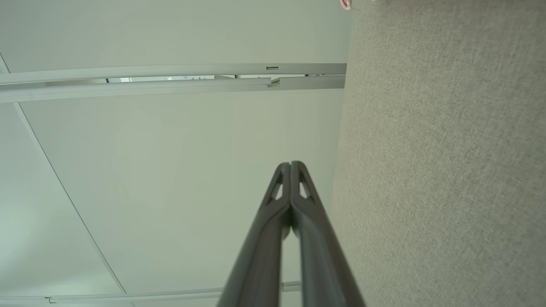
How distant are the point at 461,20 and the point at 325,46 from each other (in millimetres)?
552

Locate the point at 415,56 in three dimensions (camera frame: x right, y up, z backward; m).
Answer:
(0.120, 0.081, -0.189)

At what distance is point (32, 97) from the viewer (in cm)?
70.3

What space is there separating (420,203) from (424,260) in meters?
0.048

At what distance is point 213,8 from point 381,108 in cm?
55.6

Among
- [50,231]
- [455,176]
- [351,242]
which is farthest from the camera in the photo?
[50,231]

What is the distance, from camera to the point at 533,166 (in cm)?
10.6

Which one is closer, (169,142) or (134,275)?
(169,142)

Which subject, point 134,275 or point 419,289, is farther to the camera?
point 134,275

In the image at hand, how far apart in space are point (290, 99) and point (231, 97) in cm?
18.0

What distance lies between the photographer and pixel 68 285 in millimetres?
1156

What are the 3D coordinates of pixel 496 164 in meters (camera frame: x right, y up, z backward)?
(0.128, -0.006, -0.126)

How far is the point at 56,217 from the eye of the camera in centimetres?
93.6

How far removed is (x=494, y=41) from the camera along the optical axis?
0.398 ft

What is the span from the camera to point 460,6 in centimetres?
14.1

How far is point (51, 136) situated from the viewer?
30.12 inches

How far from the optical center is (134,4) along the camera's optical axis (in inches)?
23.43

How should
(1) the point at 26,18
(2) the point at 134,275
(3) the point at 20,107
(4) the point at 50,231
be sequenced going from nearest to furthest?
(1) the point at 26,18 → (3) the point at 20,107 → (4) the point at 50,231 → (2) the point at 134,275

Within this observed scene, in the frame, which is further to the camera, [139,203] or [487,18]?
[139,203]

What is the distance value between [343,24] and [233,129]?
1.464 feet

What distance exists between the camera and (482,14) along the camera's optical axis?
0.416 ft

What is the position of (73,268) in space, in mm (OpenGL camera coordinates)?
(-933, -538, -1093)

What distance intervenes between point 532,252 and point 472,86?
9.7cm
